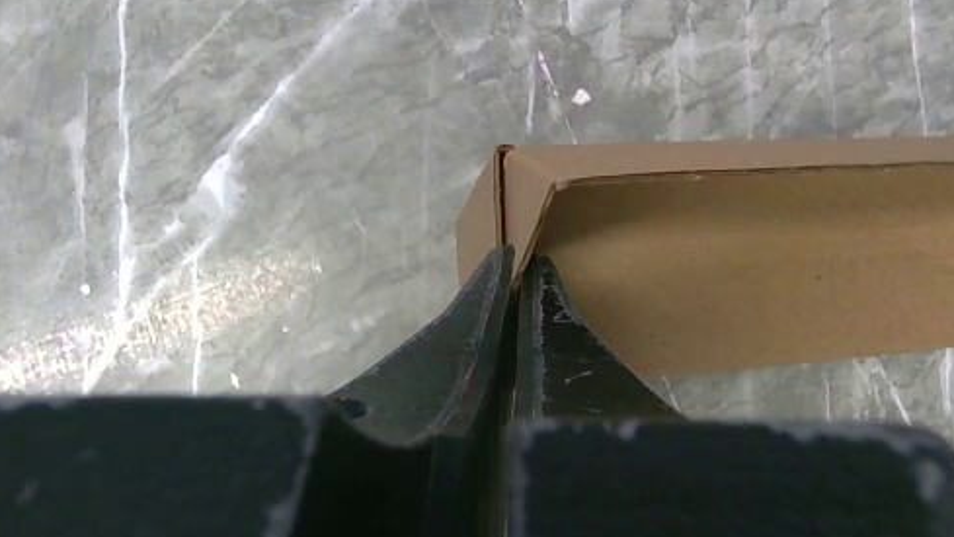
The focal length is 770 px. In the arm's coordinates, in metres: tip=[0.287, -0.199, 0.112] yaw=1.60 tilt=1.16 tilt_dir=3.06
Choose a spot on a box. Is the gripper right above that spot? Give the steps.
Box: at (709, 258)
Where the gripper would land: (458, 316)
Offset right in the picture ≈ 0.041 m
Offset up in the picture ≈ 0.005 m
Picture right, in the arm's axes = (cos(yaw), sin(yaw)) = (cos(1.60), sin(1.60)) = (-0.029, 1.000)
Picture up, in the arm's axes = (-sin(yaw), cos(yaw)) = (-1.000, -0.029)
Move = offset right · picture right + offset up · picture up = 0.041 · (-0.029, 1.000) + 0.005 · (-1.000, -0.029) = (-0.006, 0.041) m
New position = tip + move = (0.287, -0.199) + (-0.006, 0.041) = (0.281, -0.158) m
Distance to move = √((-0.006)² + 0.041²) = 0.041 m
Lined up (within 0.02 m)? 0.041 ≥ 0.02, so no
